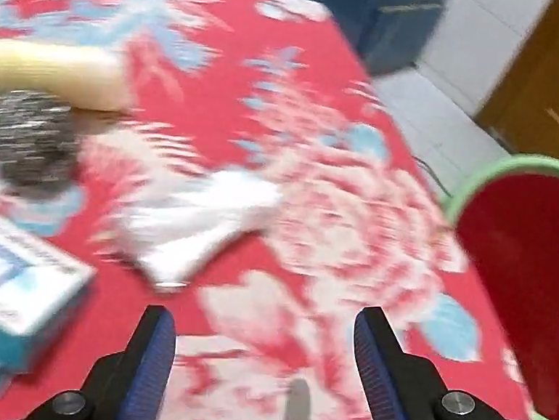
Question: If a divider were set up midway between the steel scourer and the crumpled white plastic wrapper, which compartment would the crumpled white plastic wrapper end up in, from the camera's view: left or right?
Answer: right

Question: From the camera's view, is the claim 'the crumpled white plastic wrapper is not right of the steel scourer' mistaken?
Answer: yes

